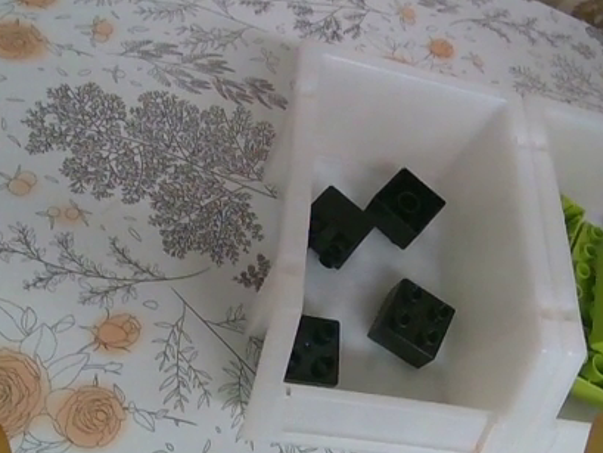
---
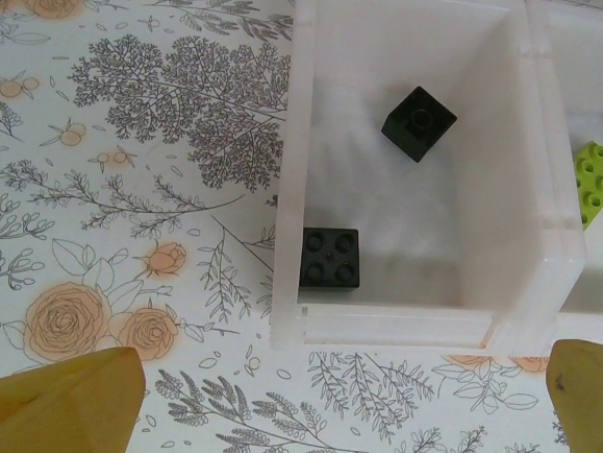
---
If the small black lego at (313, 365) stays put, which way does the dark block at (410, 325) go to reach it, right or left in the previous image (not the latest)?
left
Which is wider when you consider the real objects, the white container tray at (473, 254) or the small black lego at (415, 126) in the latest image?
white container tray
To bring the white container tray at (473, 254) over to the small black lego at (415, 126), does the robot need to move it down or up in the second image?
up
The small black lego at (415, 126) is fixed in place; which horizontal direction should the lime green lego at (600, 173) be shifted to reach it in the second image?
left
